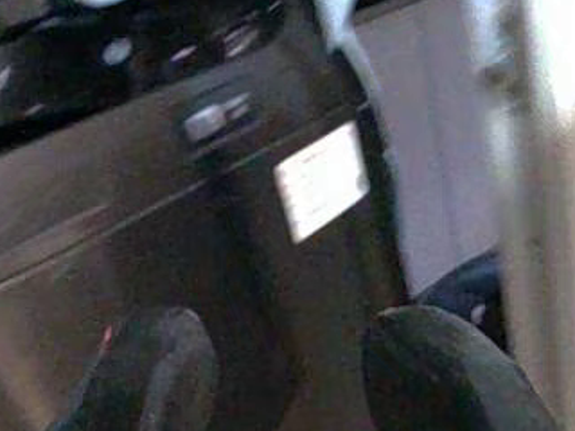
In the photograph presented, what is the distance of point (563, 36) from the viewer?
40.9cm

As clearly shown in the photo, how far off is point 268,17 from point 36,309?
19.7 cm

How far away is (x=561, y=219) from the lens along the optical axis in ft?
1.521

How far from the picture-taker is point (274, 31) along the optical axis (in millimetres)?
385

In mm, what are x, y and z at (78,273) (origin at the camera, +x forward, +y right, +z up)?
(310, -92, -26)

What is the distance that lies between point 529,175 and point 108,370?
42.5cm

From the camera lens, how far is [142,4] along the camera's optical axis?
512 millimetres

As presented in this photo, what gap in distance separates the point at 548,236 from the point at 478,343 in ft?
1.379

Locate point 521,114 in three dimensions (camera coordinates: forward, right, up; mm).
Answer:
(449, 138, 59)

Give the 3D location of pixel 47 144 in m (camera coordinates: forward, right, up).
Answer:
(0.301, -0.101, 0.029)

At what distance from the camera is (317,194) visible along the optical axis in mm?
399

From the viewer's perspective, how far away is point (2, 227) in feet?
0.948

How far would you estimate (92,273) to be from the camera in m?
0.314

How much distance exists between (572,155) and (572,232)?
0.053m

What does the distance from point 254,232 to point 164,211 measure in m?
0.055

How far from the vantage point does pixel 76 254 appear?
12.15 inches

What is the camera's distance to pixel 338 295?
1.371ft

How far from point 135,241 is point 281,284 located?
0.306ft
